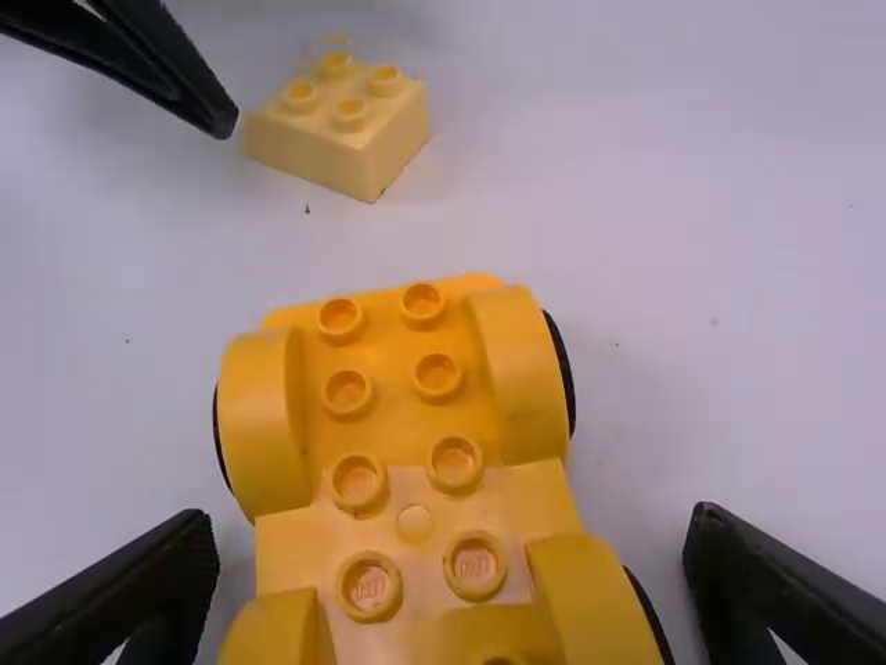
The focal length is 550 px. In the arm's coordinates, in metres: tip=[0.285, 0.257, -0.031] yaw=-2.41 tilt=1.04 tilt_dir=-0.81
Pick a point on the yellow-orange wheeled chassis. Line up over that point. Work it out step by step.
Yellow-orange wheeled chassis: at (388, 402)
Going straight down, the gripper lands at: (448, 538)
Error right in the image: about -0.009 m
Error up in the image: about 0.018 m
Image right, in the arm's axes = (cos(yaw), sin(yaw)) = (cos(-2.41), sin(-2.41)) = (-0.744, -0.668)
Image up, in the arm's axes = (-sin(yaw), cos(yaw)) = (0.668, -0.744)
Move = error right * image right + error up * image up = -0.009 * (-0.744, -0.668) + 0.018 * (0.668, -0.744) = (0.019, -0.007) m
Goal = tip + move = (0.285, 0.257) + (0.019, -0.007) = (0.304, 0.250) m
Distance to move = sqrt(0.019^2 + (-0.007)^2) = 0.02025 m
Lined up to begin with (within 0.02 m)? 0.02025 >= 0.02, so no
